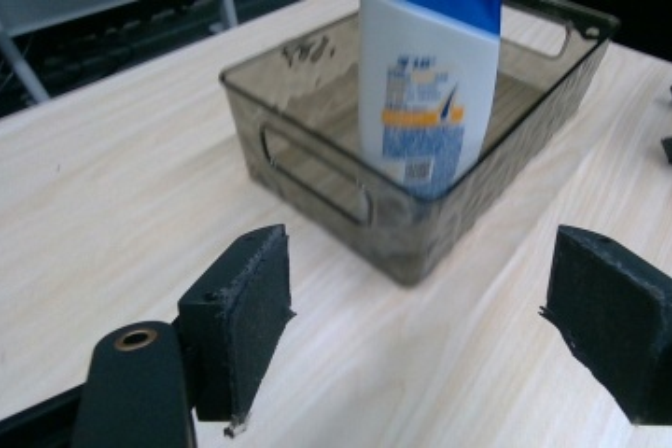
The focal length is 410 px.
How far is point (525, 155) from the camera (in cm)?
28.1
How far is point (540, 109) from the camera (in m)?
0.233
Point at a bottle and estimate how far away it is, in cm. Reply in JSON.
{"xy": [430, 88], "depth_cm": 15.9}
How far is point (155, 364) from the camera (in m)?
0.057
